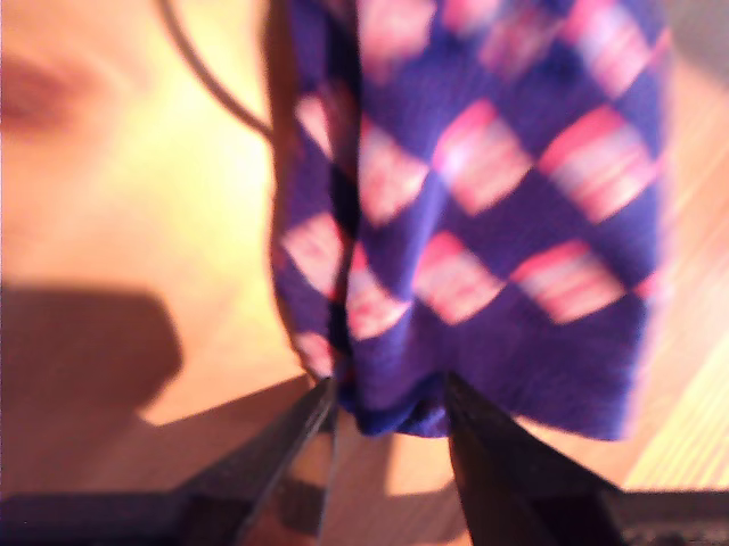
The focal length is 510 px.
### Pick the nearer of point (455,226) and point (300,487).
point (300,487)

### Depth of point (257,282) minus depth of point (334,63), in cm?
about 2.5 cm

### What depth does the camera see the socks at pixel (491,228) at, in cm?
about 11.8 cm

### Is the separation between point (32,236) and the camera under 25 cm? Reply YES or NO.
YES

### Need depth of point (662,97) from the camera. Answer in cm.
about 11.5 cm

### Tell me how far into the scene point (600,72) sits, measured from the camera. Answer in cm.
about 10.9 cm

